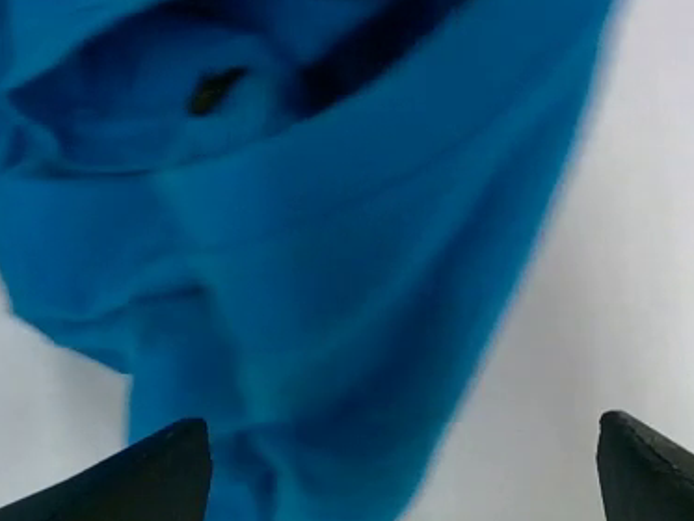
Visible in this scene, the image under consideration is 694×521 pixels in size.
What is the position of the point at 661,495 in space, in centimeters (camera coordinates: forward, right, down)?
(10.1, 4.6, 3.5)

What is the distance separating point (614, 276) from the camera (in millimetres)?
394

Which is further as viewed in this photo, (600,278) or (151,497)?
(600,278)

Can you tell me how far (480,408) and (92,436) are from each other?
0.583 feet

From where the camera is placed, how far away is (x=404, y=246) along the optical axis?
138 millimetres

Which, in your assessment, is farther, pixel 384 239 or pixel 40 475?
pixel 40 475

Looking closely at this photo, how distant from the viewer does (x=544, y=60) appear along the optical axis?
0.118 metres

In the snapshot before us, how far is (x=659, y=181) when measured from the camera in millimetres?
413

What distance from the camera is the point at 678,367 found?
0.397 m

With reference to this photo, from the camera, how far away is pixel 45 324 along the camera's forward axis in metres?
0.288

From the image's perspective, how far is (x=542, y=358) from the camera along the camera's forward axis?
0.372 metres

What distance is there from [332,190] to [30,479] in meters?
0.228

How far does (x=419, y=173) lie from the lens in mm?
130

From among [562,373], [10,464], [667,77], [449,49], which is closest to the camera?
[449,49]

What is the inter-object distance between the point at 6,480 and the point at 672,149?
0.378m

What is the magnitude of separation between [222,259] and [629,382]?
311mm

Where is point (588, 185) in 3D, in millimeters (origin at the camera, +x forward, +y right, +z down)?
(398, 133, -42)

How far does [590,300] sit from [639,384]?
0.055 meters

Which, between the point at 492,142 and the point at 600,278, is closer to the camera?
the point at 492,142

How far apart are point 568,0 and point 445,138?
0.094 ft

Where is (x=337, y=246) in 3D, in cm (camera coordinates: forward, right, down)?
(13.7, -0.1, -0.2)

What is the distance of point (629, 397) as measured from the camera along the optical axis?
38.5 cm

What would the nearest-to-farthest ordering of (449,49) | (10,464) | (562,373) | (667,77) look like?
1. (449,49)
2. (10,464)
3. (562,373)
4. (667,77)
